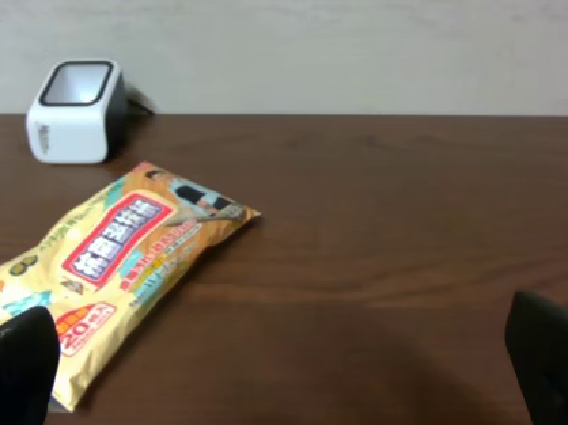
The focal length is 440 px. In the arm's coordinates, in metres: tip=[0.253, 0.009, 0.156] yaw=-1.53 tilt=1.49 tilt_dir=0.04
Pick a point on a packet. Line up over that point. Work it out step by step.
Packet: pixel (122, 246)
Where the gripper would land: below the picture
Offset right in the picture: about -0.109 m
Offset up in the picture: about 0.182 m
Picture right, in the arm's axes = (cos(yaw), sin(yaw)) = (cos(-1.53), sin(-1.53)) = (0.041, -0.999)
Picture up, in the arm's axes = (-sin(yaw), cos(yaw)) = (0.999, 0.041)
Move = offset right * picture right + offset up * picture up = -0.109 * (0.041, -0.999) + 0.182 * (0.999, 0.041) = (0.177, 0.116) m
Goal = tip + move = (0.253, 0.009) + (0.177, 0.116) = (0.430, 0.125) m
Length of the move = sqrt(0.177^2 + 0.116^2) = 0.212 m
Lined up before moving (within 0.02 m)? 0.212 >= 0.02, so no
